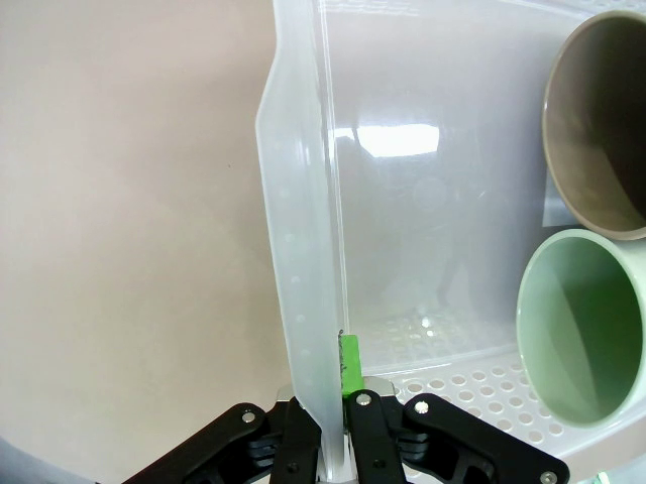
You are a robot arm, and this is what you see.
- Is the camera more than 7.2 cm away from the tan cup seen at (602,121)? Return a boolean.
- true
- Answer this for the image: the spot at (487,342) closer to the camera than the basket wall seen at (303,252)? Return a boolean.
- false
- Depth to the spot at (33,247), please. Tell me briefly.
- Approximately 19.4 cm.
